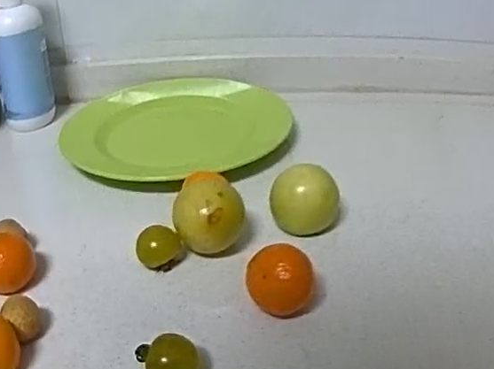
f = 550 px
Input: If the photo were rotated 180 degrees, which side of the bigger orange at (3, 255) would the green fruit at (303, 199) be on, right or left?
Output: Left.
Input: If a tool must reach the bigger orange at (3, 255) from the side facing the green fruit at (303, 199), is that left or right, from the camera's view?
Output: Right.
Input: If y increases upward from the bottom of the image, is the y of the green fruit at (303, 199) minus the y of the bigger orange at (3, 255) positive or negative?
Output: Positive.
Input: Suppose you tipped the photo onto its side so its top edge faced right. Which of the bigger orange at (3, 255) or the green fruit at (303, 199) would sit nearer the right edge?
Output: The green fruit.
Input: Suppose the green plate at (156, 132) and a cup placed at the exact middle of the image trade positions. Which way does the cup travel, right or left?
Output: Left.
